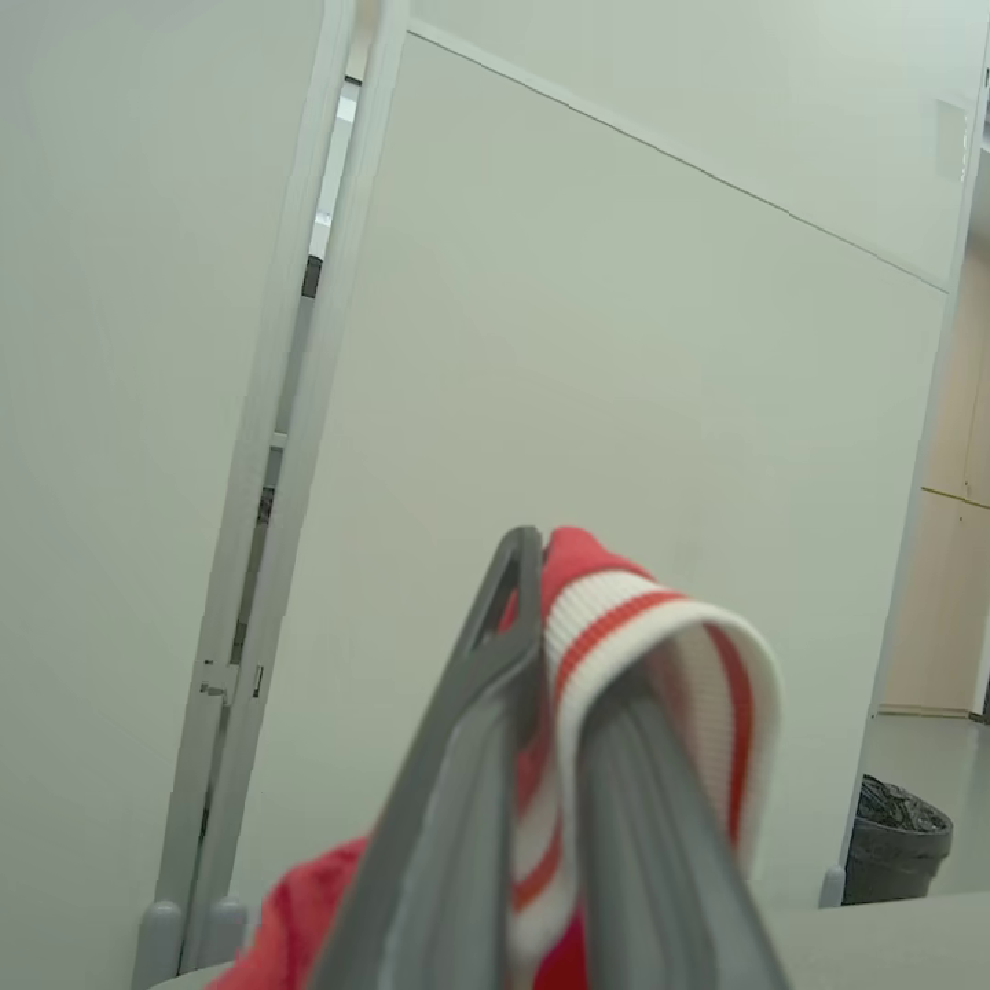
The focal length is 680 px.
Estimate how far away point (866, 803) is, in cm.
126.6
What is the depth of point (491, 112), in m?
0.82
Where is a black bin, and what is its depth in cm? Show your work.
Location: (901, 843)
Opposite edges: (852, 839), (945, 857)
Apparent size = sqrt((945 - 852)**2 + (857 - 839)**2) = 95 px
Real size ~ 16.9 cm
Distance from the camera = focal length * real size / apparent size = 680 * 16.9 / 95 = 121.0 cm
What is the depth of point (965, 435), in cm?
373.8
